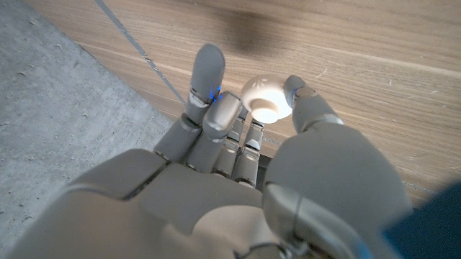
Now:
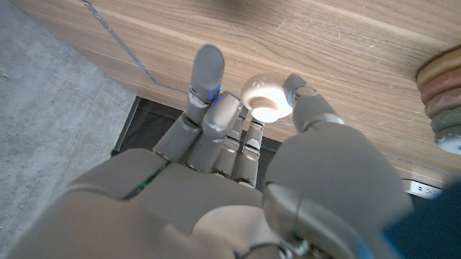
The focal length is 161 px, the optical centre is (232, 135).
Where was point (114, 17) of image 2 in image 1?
[167, 69]
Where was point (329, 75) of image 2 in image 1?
[378, 117]
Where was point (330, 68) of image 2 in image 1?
[380, 110]
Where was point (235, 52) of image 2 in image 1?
hidden
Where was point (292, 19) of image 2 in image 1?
[333, 69]
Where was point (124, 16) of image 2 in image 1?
[176, 68]
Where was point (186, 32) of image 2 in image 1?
[226, 78]
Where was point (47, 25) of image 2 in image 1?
[118, 74]
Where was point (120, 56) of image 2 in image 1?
[168, 95]
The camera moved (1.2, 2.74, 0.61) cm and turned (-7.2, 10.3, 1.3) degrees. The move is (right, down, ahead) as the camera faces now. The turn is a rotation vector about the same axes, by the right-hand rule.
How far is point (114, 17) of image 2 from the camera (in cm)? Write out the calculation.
In image 1: (167, 69)
Lens distortion: small, but non-square pixels can throw off triangulation
Depth ≈ 28.2 cm
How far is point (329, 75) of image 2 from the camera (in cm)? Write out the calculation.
In image 1: (378, 117)
Lens distortion: small, but non-square pixels can throw off triangulation
Depth ≈ 25.4 cm
